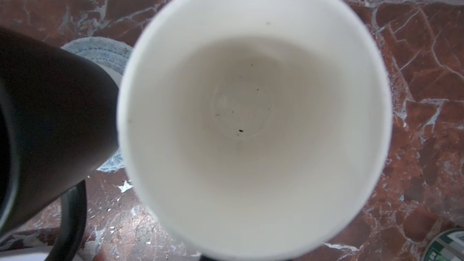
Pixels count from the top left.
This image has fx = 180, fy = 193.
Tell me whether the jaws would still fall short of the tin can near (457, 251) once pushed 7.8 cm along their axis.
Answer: No.
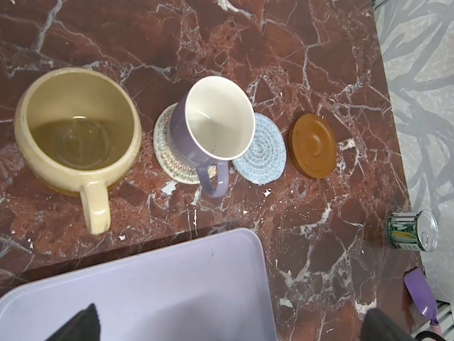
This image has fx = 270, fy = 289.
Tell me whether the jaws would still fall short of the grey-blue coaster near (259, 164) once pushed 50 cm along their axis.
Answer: No.
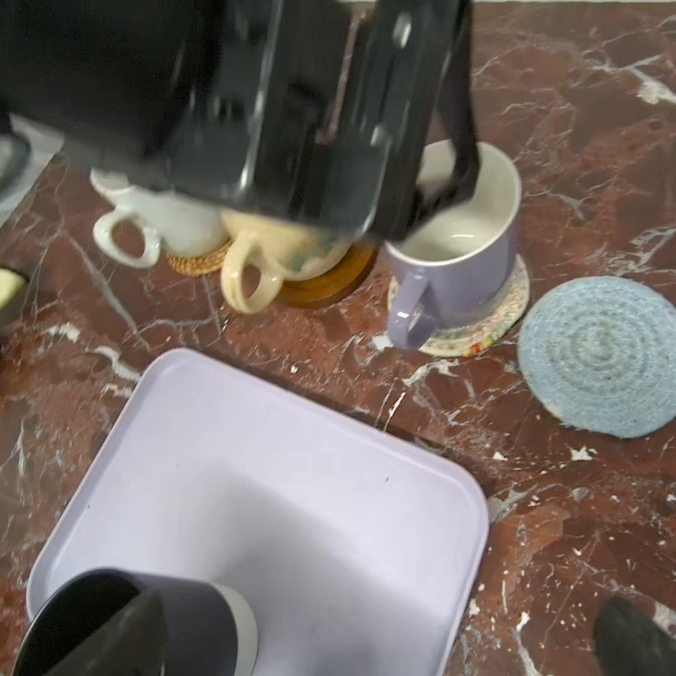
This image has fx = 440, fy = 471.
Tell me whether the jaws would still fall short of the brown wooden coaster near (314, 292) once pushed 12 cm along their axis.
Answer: Yes.
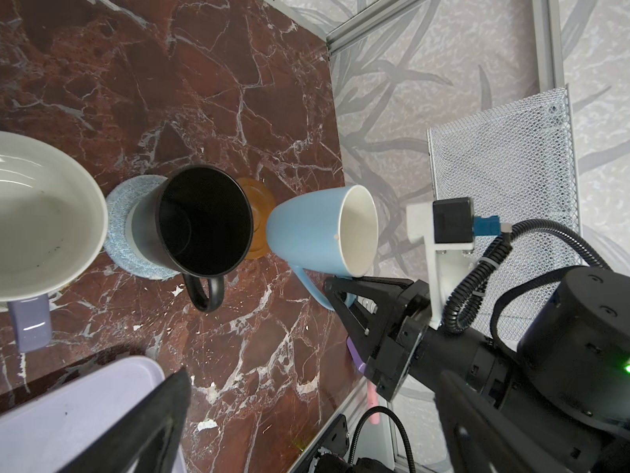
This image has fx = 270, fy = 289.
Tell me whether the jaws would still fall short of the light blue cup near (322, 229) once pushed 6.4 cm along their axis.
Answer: Yes.
